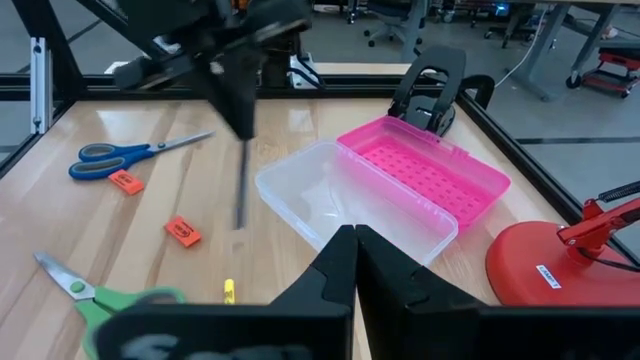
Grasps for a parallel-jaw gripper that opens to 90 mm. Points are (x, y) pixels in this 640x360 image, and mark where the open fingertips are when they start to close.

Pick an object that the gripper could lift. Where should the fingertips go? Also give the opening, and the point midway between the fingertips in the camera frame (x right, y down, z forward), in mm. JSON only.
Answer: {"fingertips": [[464, 206], [499, 221]], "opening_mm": 43, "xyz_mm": [198, 40, 398]}

